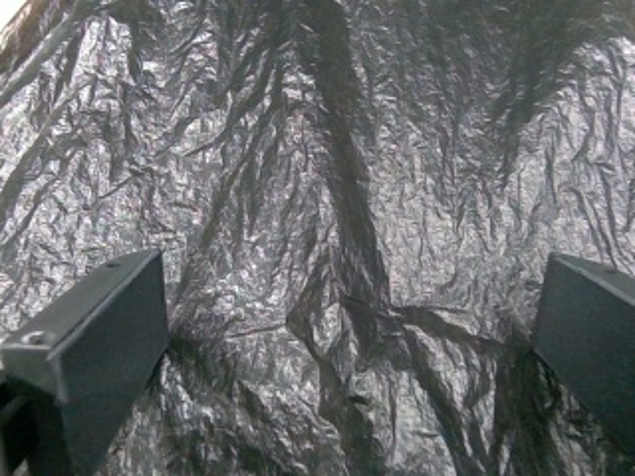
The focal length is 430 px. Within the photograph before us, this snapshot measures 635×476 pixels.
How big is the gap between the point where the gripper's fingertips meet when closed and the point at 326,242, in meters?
0.007

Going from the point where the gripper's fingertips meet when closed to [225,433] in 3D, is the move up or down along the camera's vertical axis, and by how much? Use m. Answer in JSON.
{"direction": "down", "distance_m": 0.036}

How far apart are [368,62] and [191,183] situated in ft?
0.240

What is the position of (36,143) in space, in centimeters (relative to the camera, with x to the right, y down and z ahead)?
(-8.4, -2.8, 12.6)

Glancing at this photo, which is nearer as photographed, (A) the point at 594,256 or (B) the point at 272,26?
(A) the point at 594,256

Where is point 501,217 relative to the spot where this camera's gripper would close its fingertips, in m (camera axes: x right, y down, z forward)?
(0.045, -0.012, 0.009)

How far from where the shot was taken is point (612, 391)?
0.070 meters

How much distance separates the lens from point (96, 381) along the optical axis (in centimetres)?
6.2

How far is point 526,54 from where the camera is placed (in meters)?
0.151

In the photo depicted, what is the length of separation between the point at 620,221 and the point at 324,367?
0.090 m

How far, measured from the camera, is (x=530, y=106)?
0.138 metres

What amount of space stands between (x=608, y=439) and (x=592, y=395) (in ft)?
0.042

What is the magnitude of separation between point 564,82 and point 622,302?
0.103 meters

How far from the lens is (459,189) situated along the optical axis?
12.5 centimetres

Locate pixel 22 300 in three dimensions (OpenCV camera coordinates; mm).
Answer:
(-69, 15, 99)

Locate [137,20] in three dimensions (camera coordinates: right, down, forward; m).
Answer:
(-0.065, -0.078, 0.153)

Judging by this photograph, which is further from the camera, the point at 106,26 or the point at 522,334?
the point at 106,26

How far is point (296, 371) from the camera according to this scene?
0.100 meters

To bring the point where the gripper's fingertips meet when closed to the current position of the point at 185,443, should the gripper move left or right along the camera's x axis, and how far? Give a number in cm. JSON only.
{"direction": "left", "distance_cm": 3.2}

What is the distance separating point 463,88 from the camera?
143 mm

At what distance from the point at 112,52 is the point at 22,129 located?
4.0 cm

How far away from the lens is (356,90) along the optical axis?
140 mm

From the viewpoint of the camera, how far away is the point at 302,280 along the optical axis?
0.362 ft

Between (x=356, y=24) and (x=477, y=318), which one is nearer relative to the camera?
(x=477, y=318)

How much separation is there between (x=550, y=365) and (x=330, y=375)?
0.150 feet
